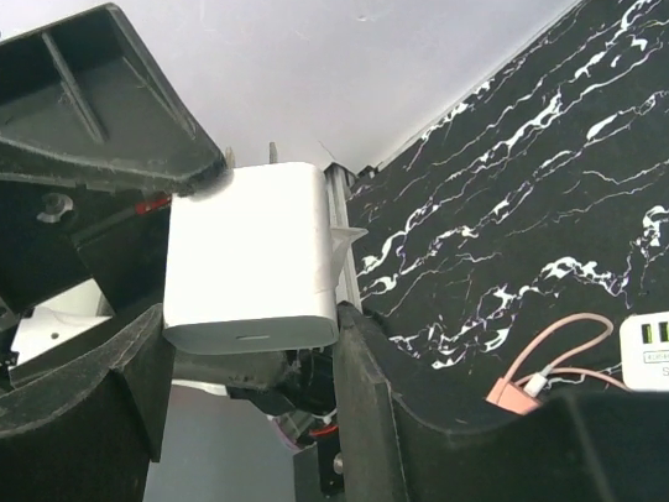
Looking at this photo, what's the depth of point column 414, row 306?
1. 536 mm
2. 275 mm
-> 1. 536 mm
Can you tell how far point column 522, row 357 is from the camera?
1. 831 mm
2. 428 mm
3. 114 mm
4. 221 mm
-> 2. 428 mm
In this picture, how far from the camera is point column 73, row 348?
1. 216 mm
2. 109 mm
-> 1. 216 mm
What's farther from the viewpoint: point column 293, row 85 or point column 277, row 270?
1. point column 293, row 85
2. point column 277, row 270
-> 1. point column 293, row 85
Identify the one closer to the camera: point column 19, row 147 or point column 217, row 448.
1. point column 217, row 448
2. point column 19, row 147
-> 2. point column 19, row 147
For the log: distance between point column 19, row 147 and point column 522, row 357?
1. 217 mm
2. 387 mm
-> 2. 387 mm
